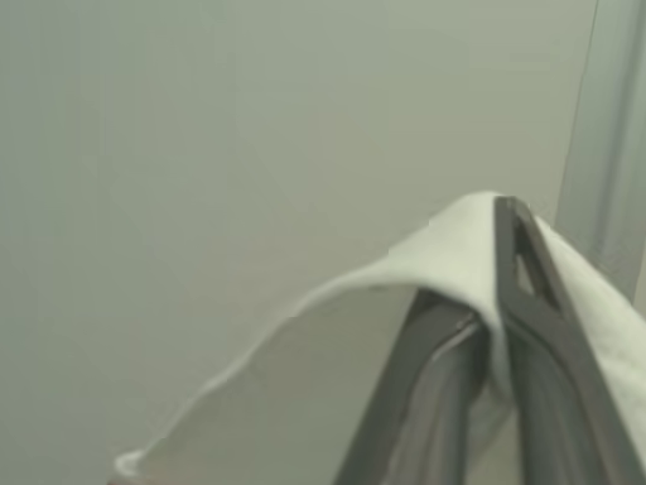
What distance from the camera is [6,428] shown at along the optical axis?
372 mm

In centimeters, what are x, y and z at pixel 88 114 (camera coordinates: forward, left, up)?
(36.3, 12.4, 7.0)

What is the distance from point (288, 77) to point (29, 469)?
9.96 inches

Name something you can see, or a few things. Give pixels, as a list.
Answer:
- garment [268, 435]

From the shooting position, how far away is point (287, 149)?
37.3cm

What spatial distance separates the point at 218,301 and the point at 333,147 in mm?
110

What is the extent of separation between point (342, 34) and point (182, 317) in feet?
0.61

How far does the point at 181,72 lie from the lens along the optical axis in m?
0.36

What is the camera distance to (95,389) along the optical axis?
374 mm

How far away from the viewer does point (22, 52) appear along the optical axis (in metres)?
0.36

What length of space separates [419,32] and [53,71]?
0.668 ft

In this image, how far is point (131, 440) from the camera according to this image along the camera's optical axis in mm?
378

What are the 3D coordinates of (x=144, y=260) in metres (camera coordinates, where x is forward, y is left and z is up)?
(0.372, 0.096, -0.009)

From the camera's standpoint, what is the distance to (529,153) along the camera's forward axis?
38.4cm

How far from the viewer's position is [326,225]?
378 millimetres
